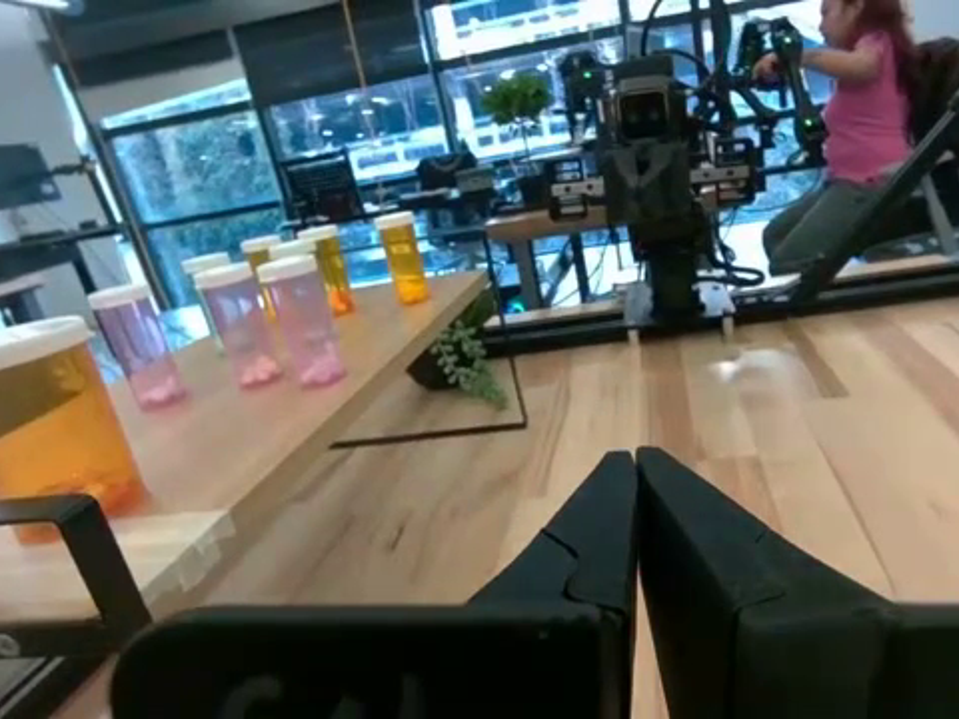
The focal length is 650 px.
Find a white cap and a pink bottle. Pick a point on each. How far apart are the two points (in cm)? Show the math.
White cap: at (6, 348), depth ≈ 19.6 cm
Pink bottle: at (290, 276), depth ≈ 33.2 cm
Offset across the image ≈ 5.0 cm
Depth offset = 33.2 − 19.6 = 13.6 cm
Total distance = √(offset across the image² + depth offset²) = √(5.0² + 13.6²) = 14.5 cm
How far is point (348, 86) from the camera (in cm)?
422.5
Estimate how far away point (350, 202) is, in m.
4.422
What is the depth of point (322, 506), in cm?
51.2
